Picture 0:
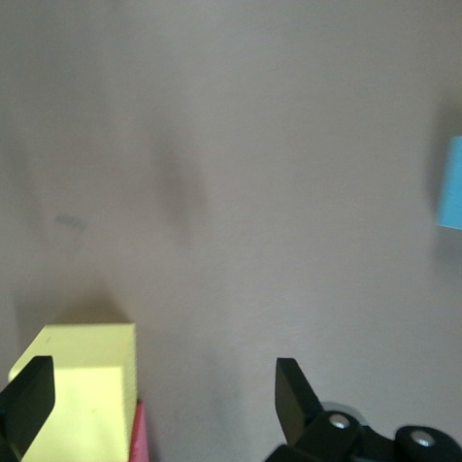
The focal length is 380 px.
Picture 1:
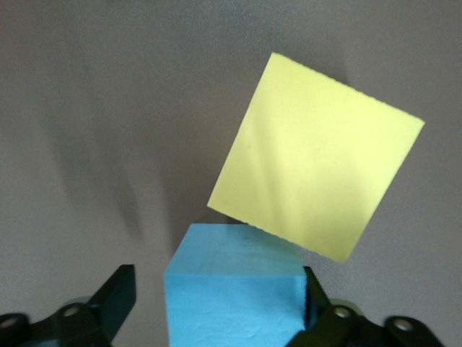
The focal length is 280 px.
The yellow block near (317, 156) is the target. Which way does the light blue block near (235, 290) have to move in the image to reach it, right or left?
Right
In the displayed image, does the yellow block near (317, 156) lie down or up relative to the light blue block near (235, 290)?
Up
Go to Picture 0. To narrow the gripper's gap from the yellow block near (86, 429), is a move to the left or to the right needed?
Left
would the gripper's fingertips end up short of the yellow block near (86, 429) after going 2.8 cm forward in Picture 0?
Yes
